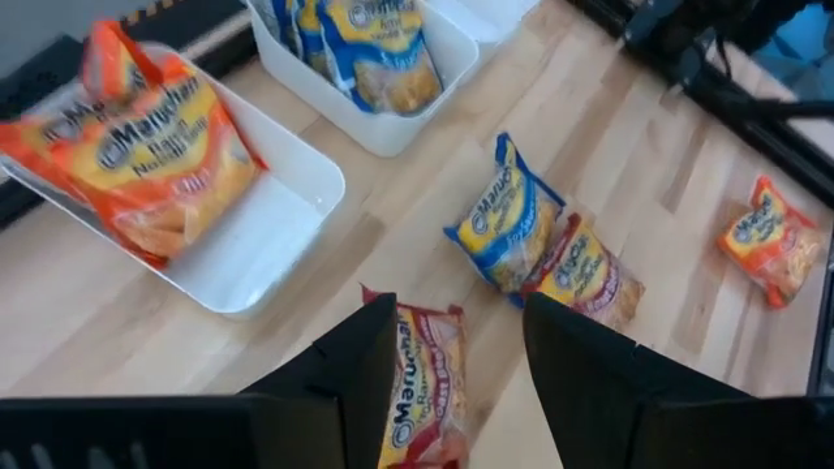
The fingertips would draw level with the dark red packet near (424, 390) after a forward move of 155 millimetres.
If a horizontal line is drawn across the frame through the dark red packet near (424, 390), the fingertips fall above it.
